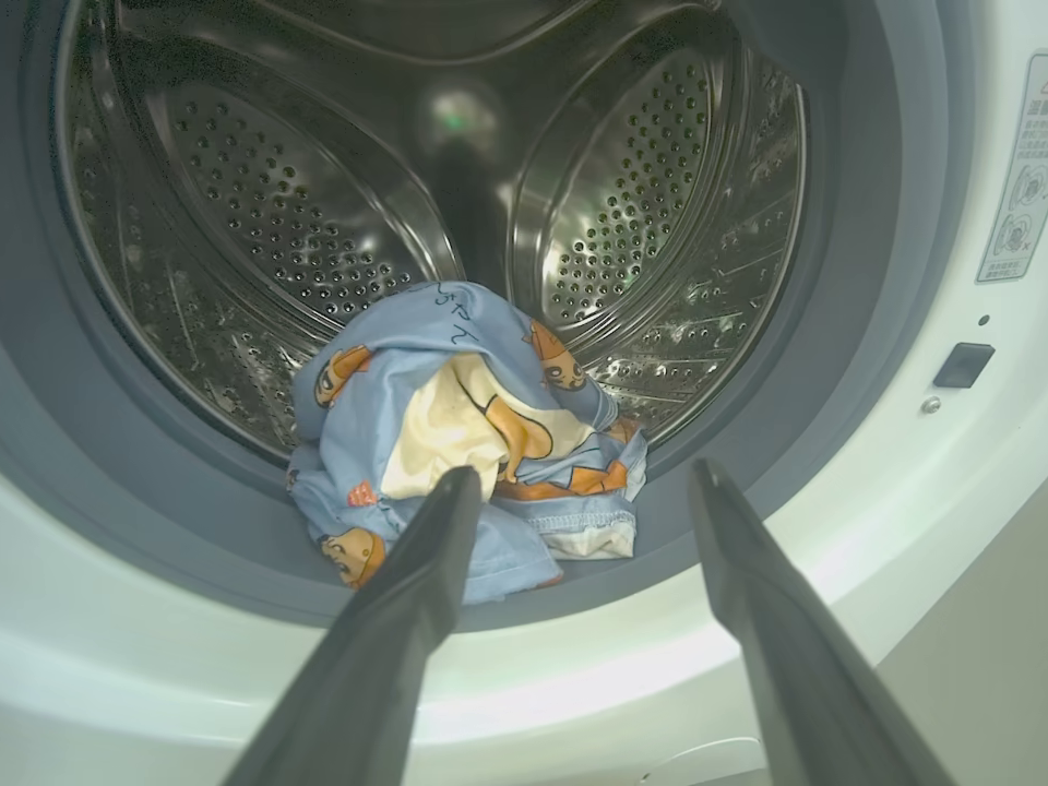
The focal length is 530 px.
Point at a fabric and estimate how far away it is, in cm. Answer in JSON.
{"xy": [447, 385], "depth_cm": 23.2}
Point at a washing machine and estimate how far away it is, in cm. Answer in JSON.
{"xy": [747, 183], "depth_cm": 49.7}
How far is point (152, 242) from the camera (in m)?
0.41
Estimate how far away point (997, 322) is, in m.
0.23
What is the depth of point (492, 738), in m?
0.31
